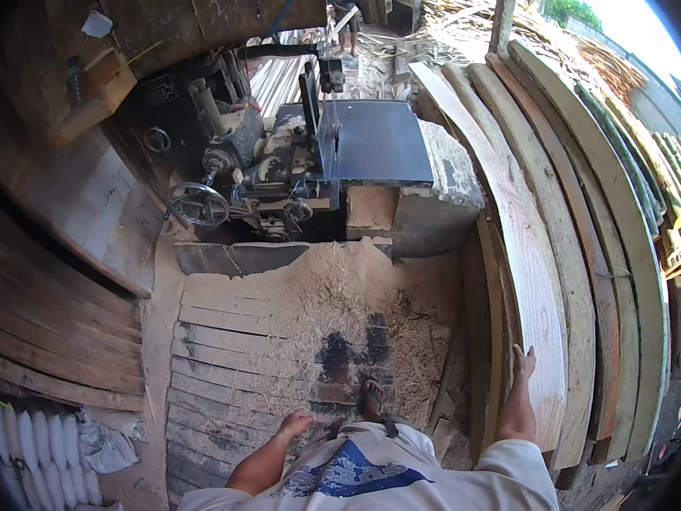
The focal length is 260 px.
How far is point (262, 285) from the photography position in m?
1.649

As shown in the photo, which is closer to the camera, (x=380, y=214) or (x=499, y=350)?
(x=499, y=350)

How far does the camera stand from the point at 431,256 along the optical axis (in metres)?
1.553

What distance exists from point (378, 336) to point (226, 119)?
140.7 centimetres

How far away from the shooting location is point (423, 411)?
124.4cm

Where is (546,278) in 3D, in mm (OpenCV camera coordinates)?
(842, 93, 817)

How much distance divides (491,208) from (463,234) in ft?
0.867

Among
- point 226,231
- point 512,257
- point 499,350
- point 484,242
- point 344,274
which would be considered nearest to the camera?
point 499,350

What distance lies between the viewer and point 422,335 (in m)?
1.463

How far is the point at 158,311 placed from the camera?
159.6 cm

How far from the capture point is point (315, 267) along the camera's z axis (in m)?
1.525

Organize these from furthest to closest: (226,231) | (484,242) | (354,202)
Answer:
(226,231), (354,202), (484,242)

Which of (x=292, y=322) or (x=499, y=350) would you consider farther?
(x=292, y=322)

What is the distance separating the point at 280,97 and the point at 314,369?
303.4cm

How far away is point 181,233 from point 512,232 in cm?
179.6

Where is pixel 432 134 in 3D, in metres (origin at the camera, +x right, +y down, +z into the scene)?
(0.516, -0.670, 1.289)

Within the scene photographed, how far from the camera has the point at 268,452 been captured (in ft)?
1.439

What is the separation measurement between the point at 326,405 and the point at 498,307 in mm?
1036

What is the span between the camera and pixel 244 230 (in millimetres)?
1754

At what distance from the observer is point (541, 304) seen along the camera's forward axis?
30.45 inches

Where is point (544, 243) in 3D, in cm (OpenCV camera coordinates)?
(96.2, -5.7, 95.5)

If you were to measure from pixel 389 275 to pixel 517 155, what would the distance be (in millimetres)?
1098
